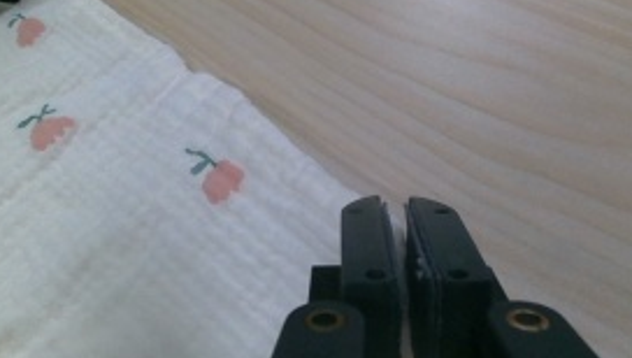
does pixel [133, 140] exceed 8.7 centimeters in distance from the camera yes
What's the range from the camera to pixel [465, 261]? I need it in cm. 7.9 centimeters
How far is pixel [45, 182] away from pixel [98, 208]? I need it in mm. 28 millimeters
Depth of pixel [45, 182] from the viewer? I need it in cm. 18.6 centimeters
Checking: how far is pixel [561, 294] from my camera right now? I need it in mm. 121 millimeters
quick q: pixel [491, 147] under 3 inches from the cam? no
